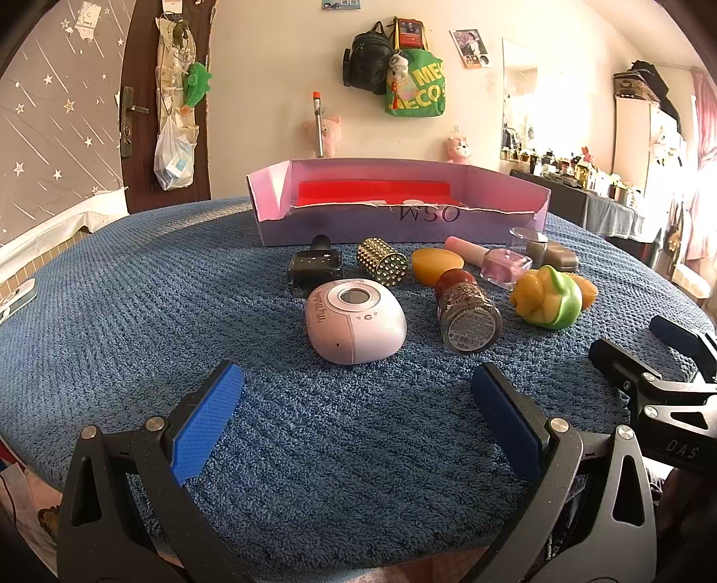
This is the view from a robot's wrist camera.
Is the glitter jar at x=468, y=313 nearer to the point the photo was taken from than the studded gold cylinder at x=382, y=261?
yes
Is the blue towel-covered table at x=134, y=313 nearer to the point the photo was taken from than the lilac open box at x=394, y=222?
yes
Is the black bottle at x=313, y=266 nearer to the point the photo was taken from than the surface at x=321, y=372?
no
Is the surface at x=481, y=258 nearer to the point the photo was taken from than the surface at x=235, y=486?
no
Is the surface at x=234, y=102 nearer to the point the photo was taken from than the surface at x=217, y=431?
no
Is the surface at x=498, y=205 nearer to the point the photo was taken from than the surface at x=455, y=459?
no
Find the real distance, not the image one, between the surface at x=321, y=372 and the blue towel-covered table at x=134, y=313. Answer in cm.
14.5
